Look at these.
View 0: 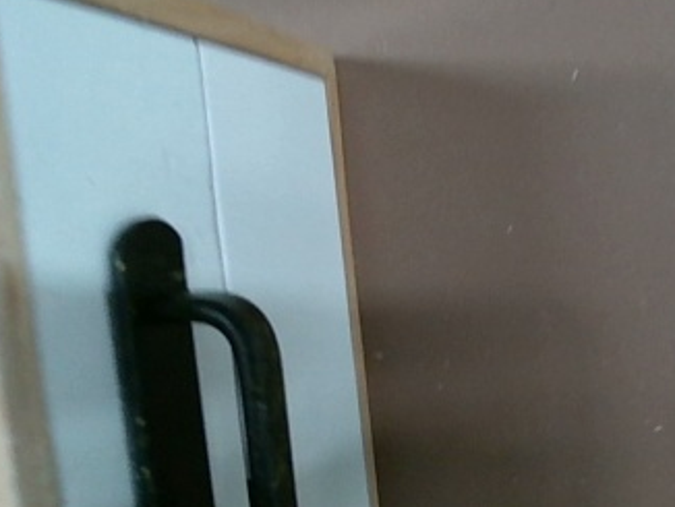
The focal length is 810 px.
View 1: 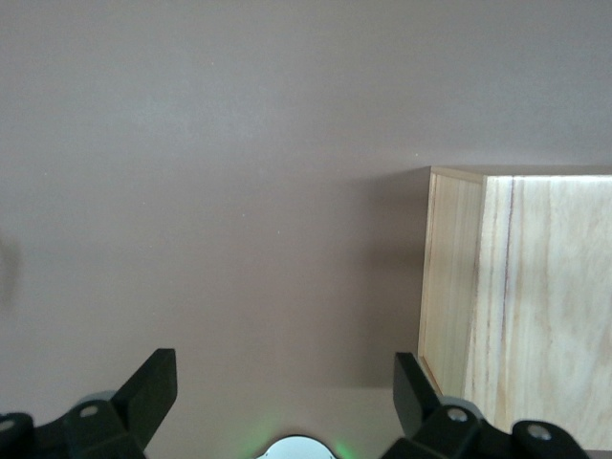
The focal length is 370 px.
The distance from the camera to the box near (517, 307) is forty-three centimetres.
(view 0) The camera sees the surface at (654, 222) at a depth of thirty-two centimetres.
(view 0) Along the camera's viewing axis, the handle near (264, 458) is twenty-one centimetres out.
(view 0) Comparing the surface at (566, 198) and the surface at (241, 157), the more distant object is the surface at (566, 198).
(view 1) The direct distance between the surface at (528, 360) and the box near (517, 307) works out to seven centimetres.
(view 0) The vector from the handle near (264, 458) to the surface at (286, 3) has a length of twenty-three centimetres.
